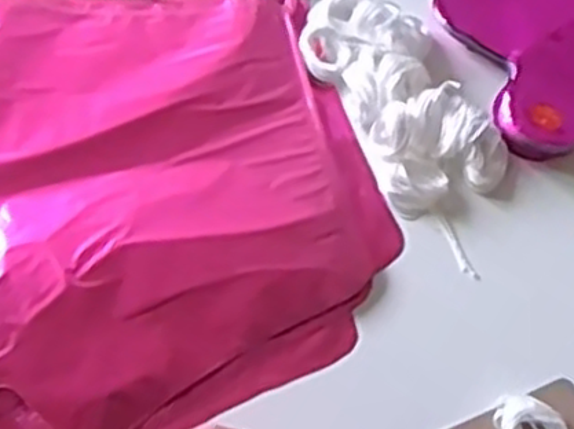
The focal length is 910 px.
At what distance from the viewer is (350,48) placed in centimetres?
47.2

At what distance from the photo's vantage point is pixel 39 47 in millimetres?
475

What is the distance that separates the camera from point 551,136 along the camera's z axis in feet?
1.477

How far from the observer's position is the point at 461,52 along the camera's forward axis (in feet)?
1.569

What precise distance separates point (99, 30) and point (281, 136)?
0.373 ft

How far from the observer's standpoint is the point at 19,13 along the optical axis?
0.482 metres

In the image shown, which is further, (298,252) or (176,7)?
(176,7)

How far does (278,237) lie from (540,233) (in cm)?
12.9

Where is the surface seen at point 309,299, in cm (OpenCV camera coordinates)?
(1.0, 4.0, 43.0)

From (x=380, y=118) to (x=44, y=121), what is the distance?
0.170m

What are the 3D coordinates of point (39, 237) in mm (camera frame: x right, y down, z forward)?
(-119, 11, 431)

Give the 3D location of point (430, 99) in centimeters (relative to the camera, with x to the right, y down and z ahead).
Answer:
(7.1, -5.7, 45.7)

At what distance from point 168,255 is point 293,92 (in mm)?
108

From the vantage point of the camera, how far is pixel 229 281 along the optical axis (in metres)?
0.427

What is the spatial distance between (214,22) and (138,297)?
156 millimetres

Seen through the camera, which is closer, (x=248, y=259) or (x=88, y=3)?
(x=248, y=259)

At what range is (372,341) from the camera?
1.412ft

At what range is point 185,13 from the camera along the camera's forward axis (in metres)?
0.484

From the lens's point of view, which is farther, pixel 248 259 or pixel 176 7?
pixel 176 7

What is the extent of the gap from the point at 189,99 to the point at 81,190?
0.072 meters

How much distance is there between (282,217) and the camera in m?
0.441
